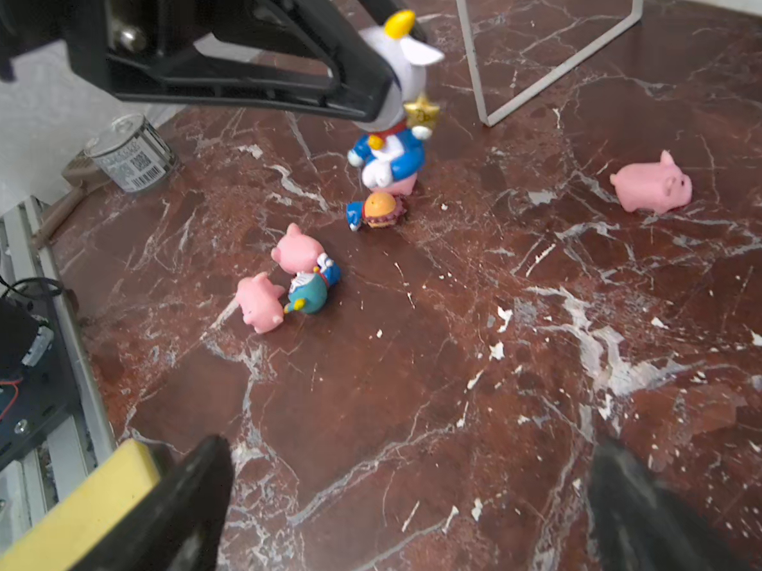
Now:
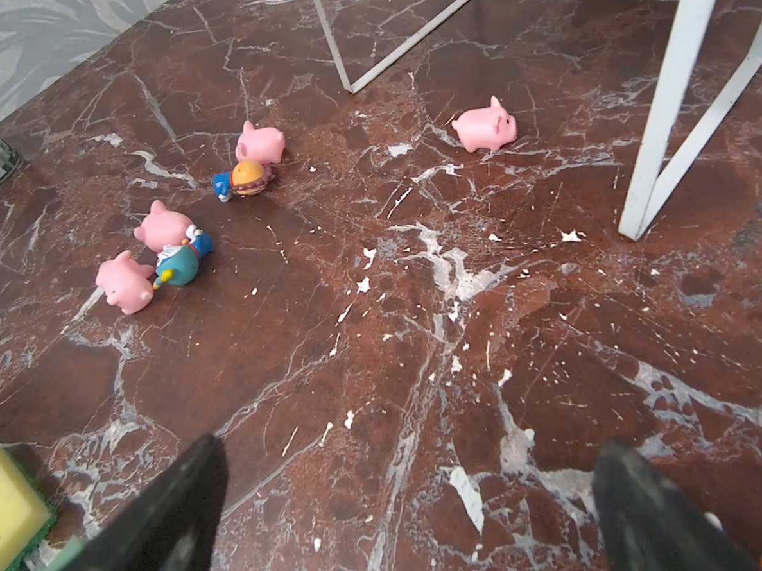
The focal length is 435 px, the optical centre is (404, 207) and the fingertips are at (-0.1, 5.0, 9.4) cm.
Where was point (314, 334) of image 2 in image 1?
[440, 396]
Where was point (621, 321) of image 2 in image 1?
out of view
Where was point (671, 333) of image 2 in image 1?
out of view
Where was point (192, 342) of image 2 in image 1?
[316, 376]
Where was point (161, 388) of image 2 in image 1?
[285, 419]
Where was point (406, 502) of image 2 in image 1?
out of view
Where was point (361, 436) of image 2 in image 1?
[490, 534]
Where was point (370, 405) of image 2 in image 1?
[502, 498]
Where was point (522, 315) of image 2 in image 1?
[696, 431]
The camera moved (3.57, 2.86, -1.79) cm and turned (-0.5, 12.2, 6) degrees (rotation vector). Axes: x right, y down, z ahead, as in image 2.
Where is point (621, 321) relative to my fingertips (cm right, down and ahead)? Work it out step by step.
Same point in image 1: out of view, so can't triangulate
Depth by eye ~ 25.0 cm
Right of the camera ~ 12.5 cm
Down from the camera ~ 6.1 cm
From the fingertips = (right, down, depth) - fingertips = (12.5, 6.1, 25.0) - (-0.1, 5.0, 9.4) = (12.6, 1.1, 15.6) cm
Is that point where the fingertips would close? no
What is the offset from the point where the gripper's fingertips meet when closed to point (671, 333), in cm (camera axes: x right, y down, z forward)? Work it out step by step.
Same point in image 1: out of view, so can't triangulate
Depth by eye ~ 24.0 cm
Right of the camera ~ 14.8 cm
Down from the camera ~ 6.6 cm
From the fingertips = (right, down, depth) - fingertips = (14.8, 6.6, 24.0) - (-0.1, 5.0, 9.4) = (14.9, 1.6, 14.6) cm
Is that point where the fingertips would close? no
